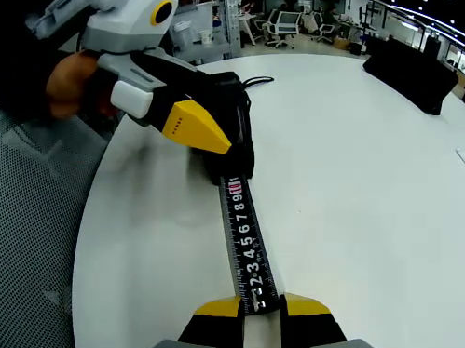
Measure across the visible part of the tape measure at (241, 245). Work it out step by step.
Actual span: about 2.4 cm
Endpoints: (228, 249), (262, 240)
Span in the image = sqrt((262 - 228)^2 + (249 - 240)^2) = 35 px
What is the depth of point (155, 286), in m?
0.132
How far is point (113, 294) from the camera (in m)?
0.126
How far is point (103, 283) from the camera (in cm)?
13.1
